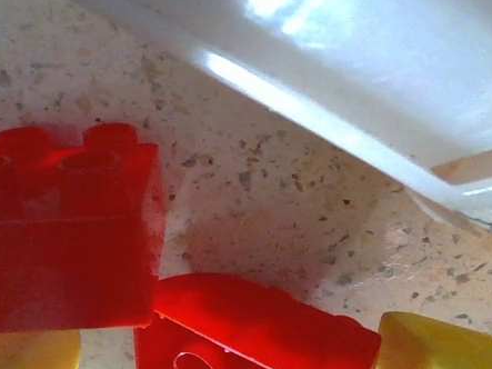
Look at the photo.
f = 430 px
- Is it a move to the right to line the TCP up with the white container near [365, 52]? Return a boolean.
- true
